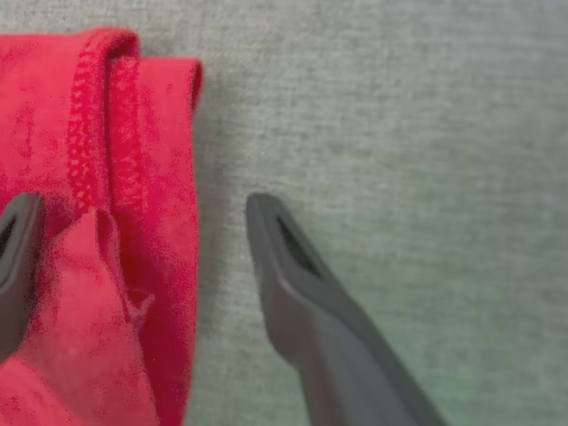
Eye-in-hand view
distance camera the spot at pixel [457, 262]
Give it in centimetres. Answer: It's about 11 cm away.
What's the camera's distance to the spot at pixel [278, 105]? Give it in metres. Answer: 0.11 m or so.
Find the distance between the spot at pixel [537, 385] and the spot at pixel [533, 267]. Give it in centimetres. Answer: About 2 cm, straight-line.
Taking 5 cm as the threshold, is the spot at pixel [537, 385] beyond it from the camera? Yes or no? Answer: Yes.
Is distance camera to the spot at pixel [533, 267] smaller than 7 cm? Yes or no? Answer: No.
